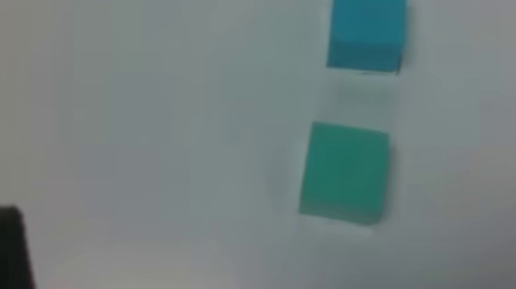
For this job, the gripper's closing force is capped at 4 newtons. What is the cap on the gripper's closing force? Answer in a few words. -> 4 newtons
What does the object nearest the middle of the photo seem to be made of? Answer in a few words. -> possibly plastic or foam
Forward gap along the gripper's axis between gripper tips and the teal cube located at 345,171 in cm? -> 17.8cm
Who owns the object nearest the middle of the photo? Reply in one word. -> Unknown
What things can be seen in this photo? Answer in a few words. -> blue block, green block, pale surface, dark object at left edge
